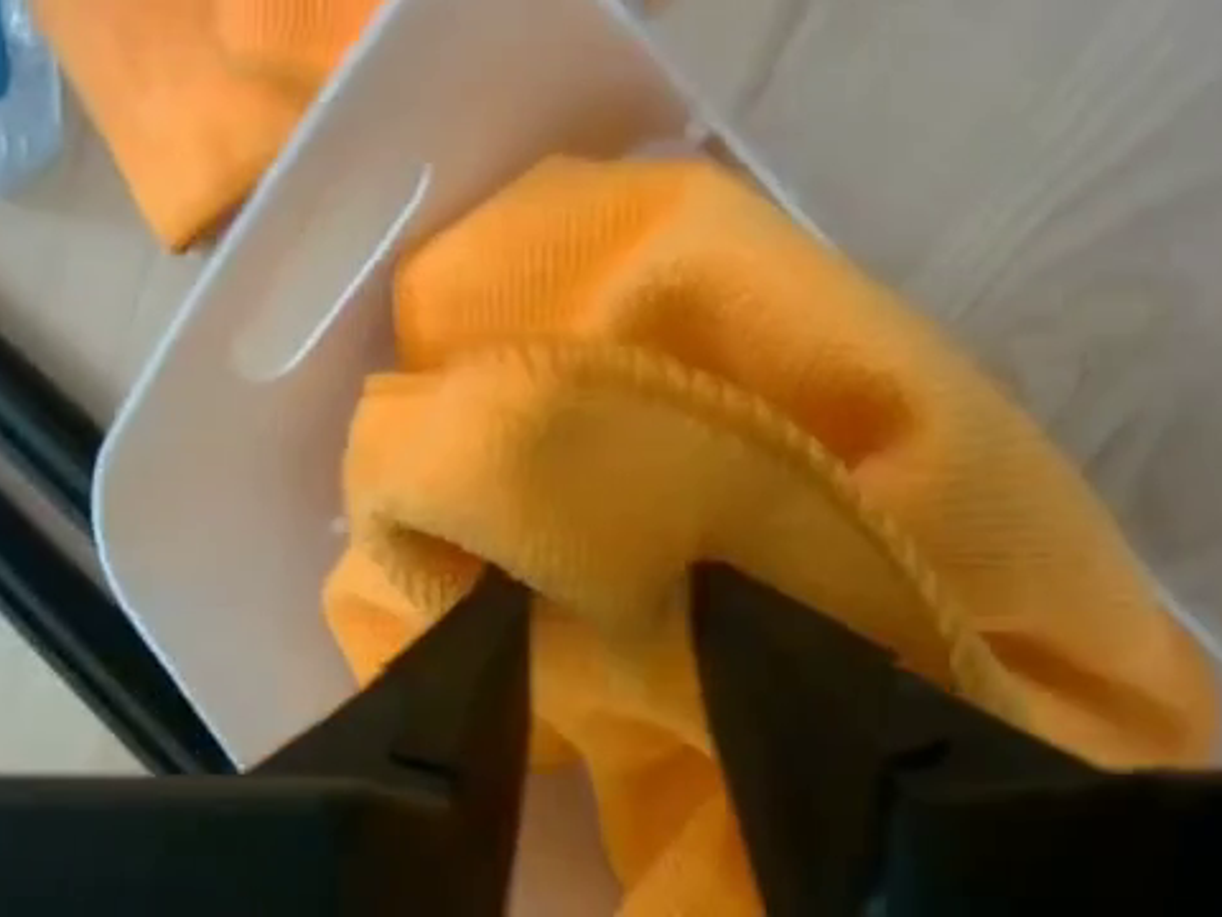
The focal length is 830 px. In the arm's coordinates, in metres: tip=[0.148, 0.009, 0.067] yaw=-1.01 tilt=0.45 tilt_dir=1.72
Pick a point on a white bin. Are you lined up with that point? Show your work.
White bin: at (258, 383)
Spot straight below the gripper: (605, 611)
Offset right in the image ≈ -0.088 m
Offset up in the image ≈ 0.026 m
Image right, in the arm's axes = (cos(yaw), sin(yaw)) = (cos(-1.01), sin(-1.01)) = (0.532, -0.847)
Image up, in the arm's axes = (-sin(yaw), cos(yaw)) = (0.847, 0.532)
Move = offset right × image right + offset up × image up = -0.088 × (0.532, -0.847) + 0.026 × (0.847, 0.532) = (-0.025, 0.088) m
Goal = tip + move = (0.148, 0.009) + (-0.025, 0.088) = (0.123, 0.097) m
Length of the move = √((-0.025)² + 0.088²) = 0.091 m
Lined up (within 0.02 m)? 0.091 ≥ 0.02, so no
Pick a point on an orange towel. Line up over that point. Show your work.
Orange towel: at (777, 436)
Spot straight below the gripper: (605, 611)
Offset right in the image ≈ 0.020 m
Offset up in the image ≈ 0.025 m
Image right, in the arm's axes = (cos(yaw), sin(yaw)) = (cos(-1.01), sin(-1.01)) = (0.532, -0.847)
Image up, in the arm's axes = (-sin(yaw), cos(yaw)) = (0.847, 0.532)
Move = offset right × image right + offset up × image up = 0.020 × (0.532, -0.847) + 0.025 × (0.847, 0.532) = (0.032, -0.004) m
Goal = tip + move = (0.148, 0.009) + (0.032, -0.004) = (0.180, 0.005) m
Length of the move = √(0.032² + (-0.004)²) = 0.032 m
Lined up to begin with (within 0.02 m)? 0.032 ≥ 0.02, so no
